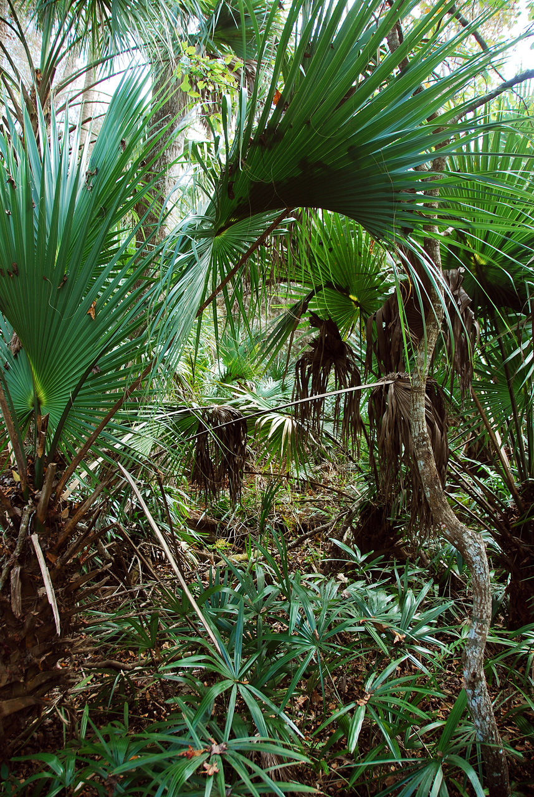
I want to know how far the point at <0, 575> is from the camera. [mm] 1724
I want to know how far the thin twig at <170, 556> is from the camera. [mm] 1592
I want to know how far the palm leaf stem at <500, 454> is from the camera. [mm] 2591
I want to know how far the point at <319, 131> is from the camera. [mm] 1626
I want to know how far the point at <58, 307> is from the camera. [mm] 1714
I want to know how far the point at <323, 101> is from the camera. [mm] 1565
